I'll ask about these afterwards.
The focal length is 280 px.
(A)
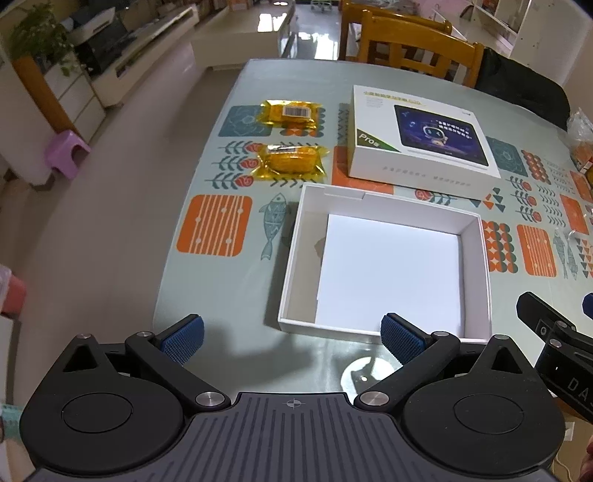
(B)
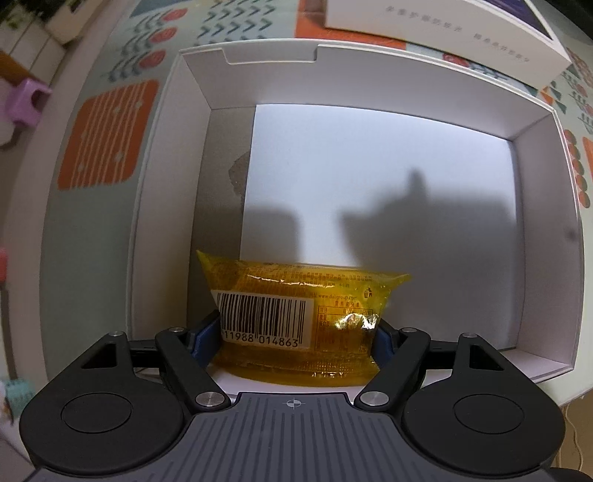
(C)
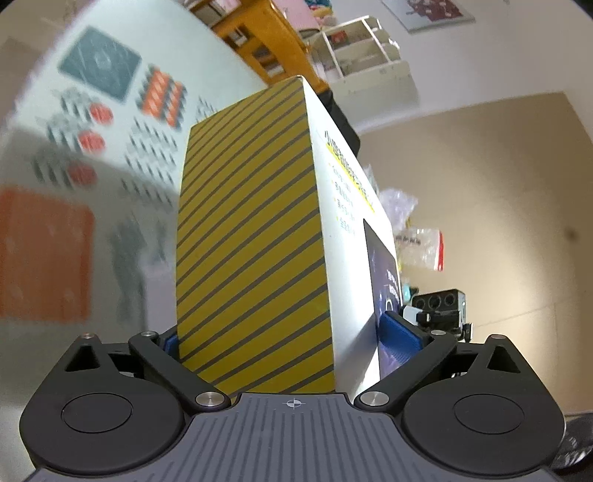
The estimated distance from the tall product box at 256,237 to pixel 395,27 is 85.7 inches.
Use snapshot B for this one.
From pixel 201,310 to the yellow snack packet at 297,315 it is 2.8 inches.
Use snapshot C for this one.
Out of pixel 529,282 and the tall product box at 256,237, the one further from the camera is pixel 529,282.
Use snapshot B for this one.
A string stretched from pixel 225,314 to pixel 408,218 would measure 4.8 inches.
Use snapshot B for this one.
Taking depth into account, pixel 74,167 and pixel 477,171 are 13.1 inches apart.
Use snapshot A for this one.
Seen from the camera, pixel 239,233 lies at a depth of 15.3 inches.
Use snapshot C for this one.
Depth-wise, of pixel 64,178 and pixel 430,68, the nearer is pixel 64,178.
